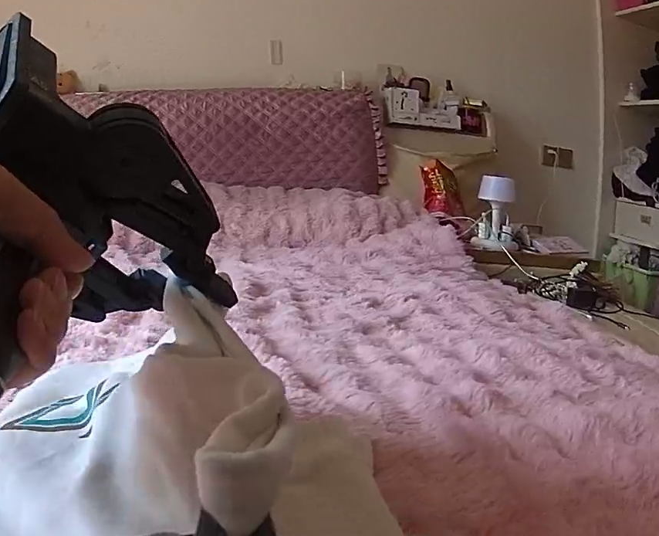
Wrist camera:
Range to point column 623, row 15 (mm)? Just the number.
2438
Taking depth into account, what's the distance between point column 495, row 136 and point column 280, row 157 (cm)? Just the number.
87.3
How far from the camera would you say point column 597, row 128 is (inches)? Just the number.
100.7
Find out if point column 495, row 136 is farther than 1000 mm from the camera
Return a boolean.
true
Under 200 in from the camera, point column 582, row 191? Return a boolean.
true
